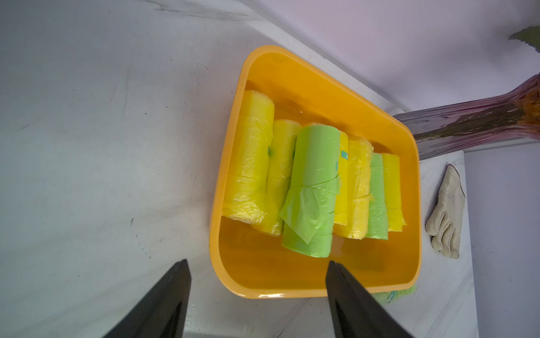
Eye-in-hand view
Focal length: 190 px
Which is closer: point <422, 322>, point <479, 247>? Point <422, 322> is closer to the camera.
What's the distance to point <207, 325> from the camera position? It's 8.3 inches away.
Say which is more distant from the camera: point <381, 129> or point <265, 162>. Looks like point <381, 129>.
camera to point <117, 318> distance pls About 6.9 inches.
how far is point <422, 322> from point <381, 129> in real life roughly 16.2 inches
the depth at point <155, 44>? Approximately 8.6 inches.
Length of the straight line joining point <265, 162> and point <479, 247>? They're about 31.1 inches apart.
